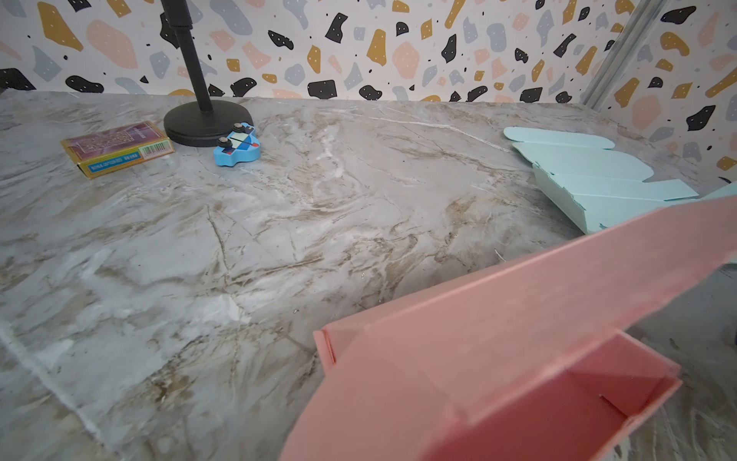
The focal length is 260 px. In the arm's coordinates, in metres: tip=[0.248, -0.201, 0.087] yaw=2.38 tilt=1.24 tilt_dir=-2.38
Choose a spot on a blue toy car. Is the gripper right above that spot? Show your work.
Blue toy car: at (239, 148)
Going straight down, the gripper lands at: (343, 439)
Gap right in the image ≈ -0.141 m
Gap up in the image ≈ 0.272 m
Image right, in the arm's axes = (cos(yaw), sin(yaw)) = (cos(2.38), sin(2.38)) = (-0.724, 0.690)
Image up, in the arm's axes = (-sin(yaw), cos(yaw)) = (-0.690, -0.724)
Move = gap right × image right + gap up × image up = -0.141 × (-0.724, 0.690) + 0.272 × (-0.690, -0.724) = (-0.086, -0.294) m
New position = tip + move = (0.248, -0.201) + (-0.086, -0.294) = (0.162, -0.495) m
Length of the move = √((-0.086)² + (-0.294)²) = 0.306 m
Lined up (within 0.02 m)? 0.306 ≥ 0.02, so no
